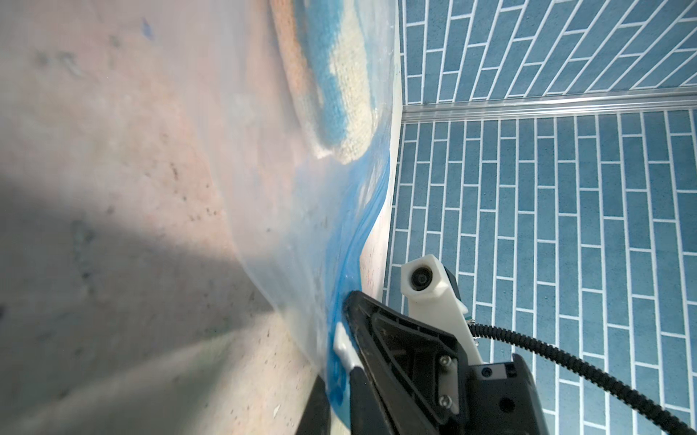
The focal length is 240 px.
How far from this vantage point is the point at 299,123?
111 millimetres

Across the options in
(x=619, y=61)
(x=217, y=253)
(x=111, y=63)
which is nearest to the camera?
(x=111, y=63)

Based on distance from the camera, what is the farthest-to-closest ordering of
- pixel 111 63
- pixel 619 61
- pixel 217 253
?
pixel 619 61 > pixel 217 253 > pixel 111 63

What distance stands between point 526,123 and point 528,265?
13.35 inches

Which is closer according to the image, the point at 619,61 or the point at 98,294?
the point at 98,294

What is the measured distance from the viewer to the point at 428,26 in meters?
0.475

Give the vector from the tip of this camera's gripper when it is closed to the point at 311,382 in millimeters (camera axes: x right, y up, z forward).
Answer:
(-21, -50, 80)

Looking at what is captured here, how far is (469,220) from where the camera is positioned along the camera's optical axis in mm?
617

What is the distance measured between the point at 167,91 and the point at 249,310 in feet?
0.241

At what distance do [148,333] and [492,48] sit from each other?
2.242 ft

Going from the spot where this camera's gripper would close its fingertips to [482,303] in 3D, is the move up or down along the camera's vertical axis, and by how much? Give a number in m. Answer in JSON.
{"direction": "down", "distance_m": 0.106}

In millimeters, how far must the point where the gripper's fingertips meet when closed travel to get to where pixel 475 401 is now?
87

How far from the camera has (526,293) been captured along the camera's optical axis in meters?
0.555

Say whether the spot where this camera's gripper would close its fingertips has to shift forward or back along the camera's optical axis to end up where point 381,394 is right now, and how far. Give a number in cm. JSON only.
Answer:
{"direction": "forward", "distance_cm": 2.2}

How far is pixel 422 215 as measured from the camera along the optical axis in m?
0.651

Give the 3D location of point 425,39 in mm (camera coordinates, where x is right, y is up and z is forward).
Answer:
(173, 372, 501)

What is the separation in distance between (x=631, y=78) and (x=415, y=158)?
456mm

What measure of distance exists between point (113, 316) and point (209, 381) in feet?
0.135

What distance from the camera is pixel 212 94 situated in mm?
70

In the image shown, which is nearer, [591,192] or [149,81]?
[149,81]

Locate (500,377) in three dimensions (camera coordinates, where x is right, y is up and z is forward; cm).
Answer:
(8.8, -7.4, 13.3)

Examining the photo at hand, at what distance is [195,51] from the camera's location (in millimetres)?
65

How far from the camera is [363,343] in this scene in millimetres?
128

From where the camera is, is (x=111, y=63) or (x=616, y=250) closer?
(x=111, y=63)

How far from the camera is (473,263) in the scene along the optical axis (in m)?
0.596

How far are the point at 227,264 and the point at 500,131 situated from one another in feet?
2.497

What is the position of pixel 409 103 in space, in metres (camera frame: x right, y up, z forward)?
(0.190, 0.336, 0.676)
